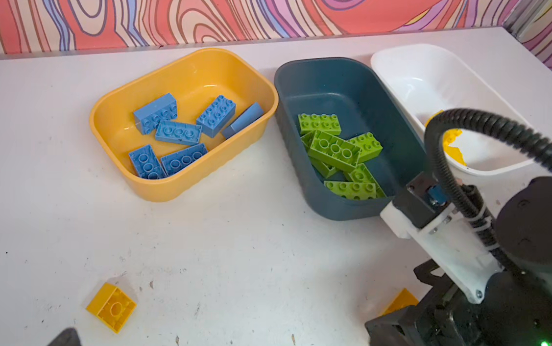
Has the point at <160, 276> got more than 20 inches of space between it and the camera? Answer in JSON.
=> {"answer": false}
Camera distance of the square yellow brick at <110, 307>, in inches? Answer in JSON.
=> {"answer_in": 12.5}
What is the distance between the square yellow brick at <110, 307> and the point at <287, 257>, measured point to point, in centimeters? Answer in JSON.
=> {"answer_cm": 20.7}
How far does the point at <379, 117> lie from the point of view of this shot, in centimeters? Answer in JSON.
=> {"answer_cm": 53.2}
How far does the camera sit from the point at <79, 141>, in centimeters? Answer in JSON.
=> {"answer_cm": 44.1}
